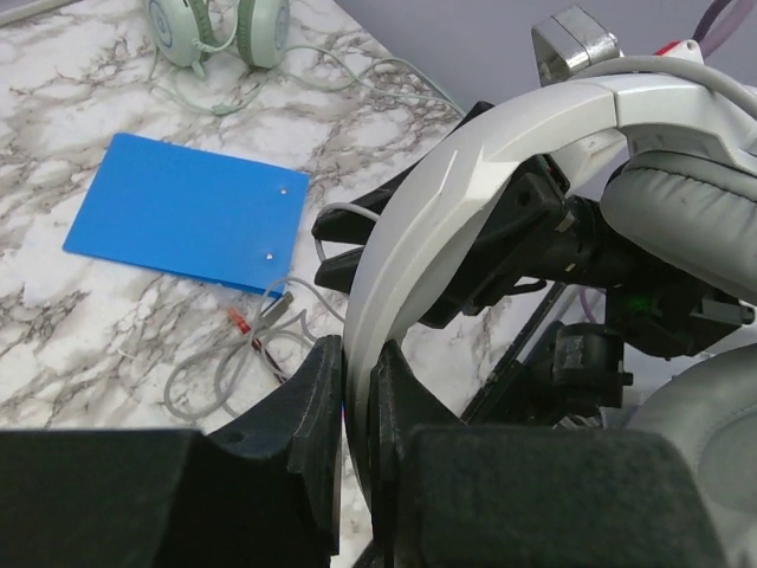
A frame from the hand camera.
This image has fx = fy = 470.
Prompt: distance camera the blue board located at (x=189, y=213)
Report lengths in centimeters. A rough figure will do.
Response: About 52 cm.

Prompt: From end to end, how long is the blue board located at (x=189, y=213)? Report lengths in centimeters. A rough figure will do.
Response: Roughly 23 cm at its longest.

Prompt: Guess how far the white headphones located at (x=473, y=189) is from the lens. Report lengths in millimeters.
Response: Its depth is about 101 mm.

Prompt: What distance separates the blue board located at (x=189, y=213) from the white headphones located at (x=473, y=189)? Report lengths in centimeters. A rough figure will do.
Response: 48 cm or so.

